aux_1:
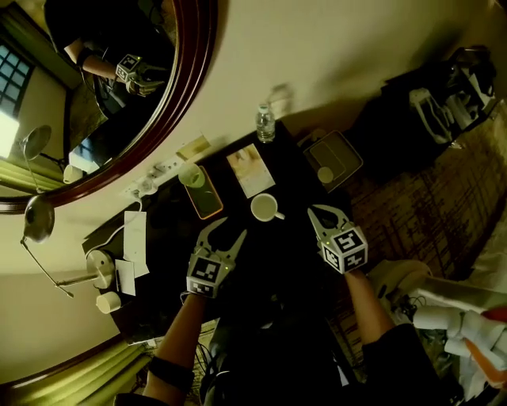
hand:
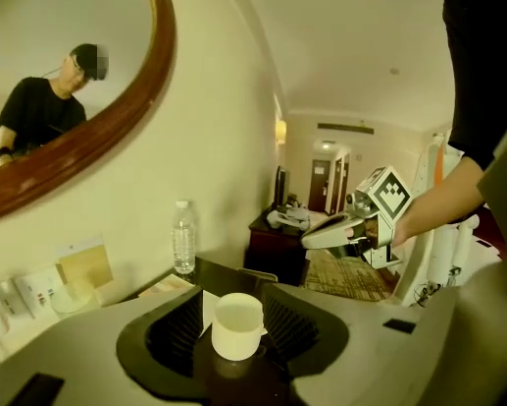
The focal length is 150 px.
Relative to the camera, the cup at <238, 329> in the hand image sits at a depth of 0.18 meters.
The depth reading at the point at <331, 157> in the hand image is 3.81 meters.
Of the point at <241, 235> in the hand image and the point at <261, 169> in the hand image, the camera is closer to the point at <241, 235> in the hand image.
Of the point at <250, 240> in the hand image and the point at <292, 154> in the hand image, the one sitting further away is the point at <292, 154> in the hand image.
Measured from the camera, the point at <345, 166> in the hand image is 3.66 meters away.
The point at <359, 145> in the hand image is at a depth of 3.36 meters.
